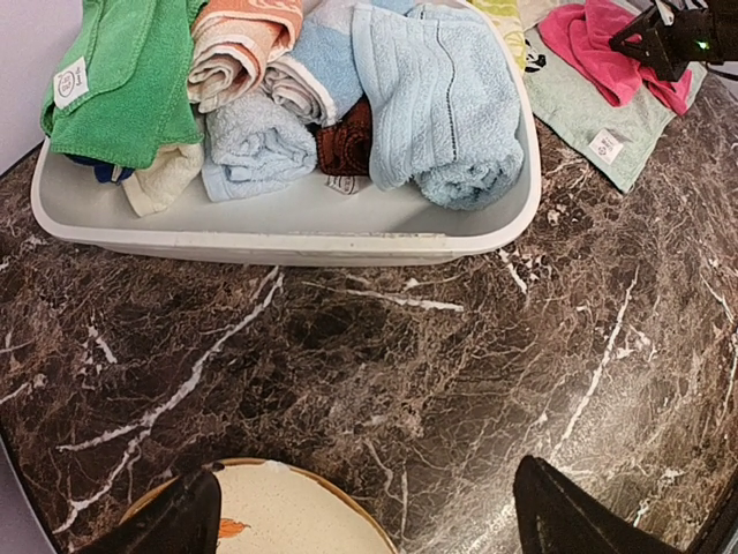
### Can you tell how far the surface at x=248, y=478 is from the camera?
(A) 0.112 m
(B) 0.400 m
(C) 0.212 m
(C) 0.212 m

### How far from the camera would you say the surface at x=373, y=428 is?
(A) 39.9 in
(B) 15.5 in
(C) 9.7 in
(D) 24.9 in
(C) 9.7 in

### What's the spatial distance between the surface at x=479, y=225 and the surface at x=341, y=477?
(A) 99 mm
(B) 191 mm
(B) 191 mm

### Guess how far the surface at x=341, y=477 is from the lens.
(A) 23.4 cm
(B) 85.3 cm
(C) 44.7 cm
(A) 23.4 cm

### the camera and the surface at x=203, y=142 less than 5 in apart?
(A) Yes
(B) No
(B) No

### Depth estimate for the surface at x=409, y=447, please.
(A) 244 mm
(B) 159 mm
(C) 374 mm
(A) 244 mm

